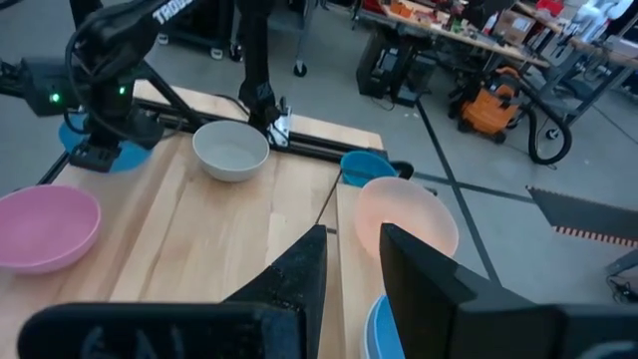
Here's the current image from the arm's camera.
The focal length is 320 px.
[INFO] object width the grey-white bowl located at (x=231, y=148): 6.6 inches.
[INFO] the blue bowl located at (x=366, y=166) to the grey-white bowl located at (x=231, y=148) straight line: 13.7 inches.
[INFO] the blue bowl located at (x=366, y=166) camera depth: 33.5 inches.
